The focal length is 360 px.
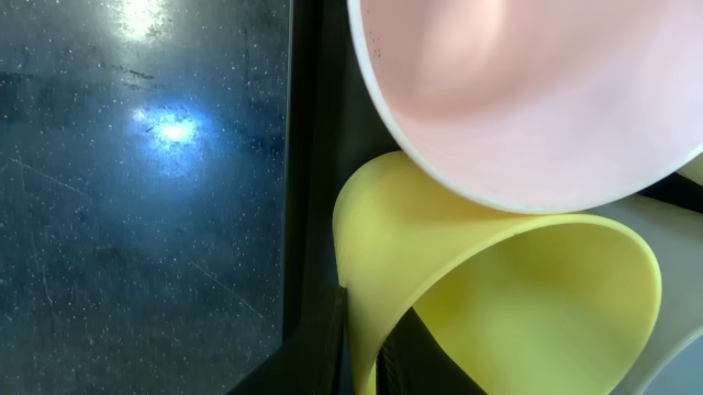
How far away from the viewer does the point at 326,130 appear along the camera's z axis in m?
0.138

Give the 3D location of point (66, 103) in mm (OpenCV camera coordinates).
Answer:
(-101, -34, 128)

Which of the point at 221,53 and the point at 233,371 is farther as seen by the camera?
the point at 233,371

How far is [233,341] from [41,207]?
0.332 feet

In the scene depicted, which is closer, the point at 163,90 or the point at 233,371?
the point at 163,90

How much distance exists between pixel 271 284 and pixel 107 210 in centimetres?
7.6

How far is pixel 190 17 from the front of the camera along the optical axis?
0.398ft

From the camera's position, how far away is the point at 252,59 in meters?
0.128

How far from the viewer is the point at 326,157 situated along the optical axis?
0.142 metres

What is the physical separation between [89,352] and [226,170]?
0.120m

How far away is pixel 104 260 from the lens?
6.04 inches

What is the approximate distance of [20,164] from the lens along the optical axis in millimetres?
135

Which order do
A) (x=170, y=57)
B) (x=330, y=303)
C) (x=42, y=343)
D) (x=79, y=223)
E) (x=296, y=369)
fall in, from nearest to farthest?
(x=296, y=369) < (x=330, y=303) < (x=170, y=57) < (x=79, y=223) < (x=42, y=343)

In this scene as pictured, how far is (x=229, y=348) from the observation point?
17.8 cm

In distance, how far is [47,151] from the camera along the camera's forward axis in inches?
5.27

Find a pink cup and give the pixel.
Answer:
(527, 89)

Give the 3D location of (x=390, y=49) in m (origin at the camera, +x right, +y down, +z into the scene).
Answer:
(0.015, -0.049, 0.118)

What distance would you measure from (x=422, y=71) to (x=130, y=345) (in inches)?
7.15

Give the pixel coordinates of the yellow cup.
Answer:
(527,296)
